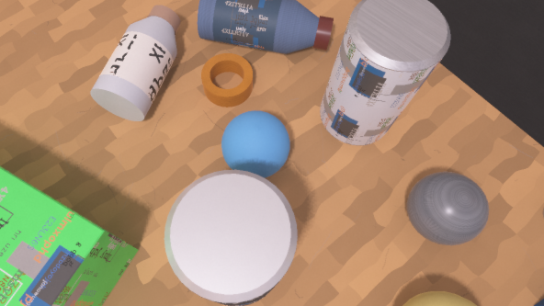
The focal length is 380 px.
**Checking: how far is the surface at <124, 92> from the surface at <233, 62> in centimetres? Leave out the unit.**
10.6

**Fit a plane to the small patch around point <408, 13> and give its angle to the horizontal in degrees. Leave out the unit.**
0

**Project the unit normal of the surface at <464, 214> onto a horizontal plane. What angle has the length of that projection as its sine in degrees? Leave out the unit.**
24

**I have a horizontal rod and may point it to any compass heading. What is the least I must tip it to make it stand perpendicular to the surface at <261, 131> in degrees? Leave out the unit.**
81

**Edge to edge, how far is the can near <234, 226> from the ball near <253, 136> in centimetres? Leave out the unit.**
2.4

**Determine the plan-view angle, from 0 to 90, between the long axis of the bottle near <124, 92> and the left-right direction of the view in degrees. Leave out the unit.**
72

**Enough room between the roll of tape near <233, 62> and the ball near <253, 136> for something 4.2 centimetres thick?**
No.

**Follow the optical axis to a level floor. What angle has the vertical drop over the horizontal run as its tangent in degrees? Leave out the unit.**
67

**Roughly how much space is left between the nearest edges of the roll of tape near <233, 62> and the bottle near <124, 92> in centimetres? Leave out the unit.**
2.9

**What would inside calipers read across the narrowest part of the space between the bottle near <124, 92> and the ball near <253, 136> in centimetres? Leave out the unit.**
7.4

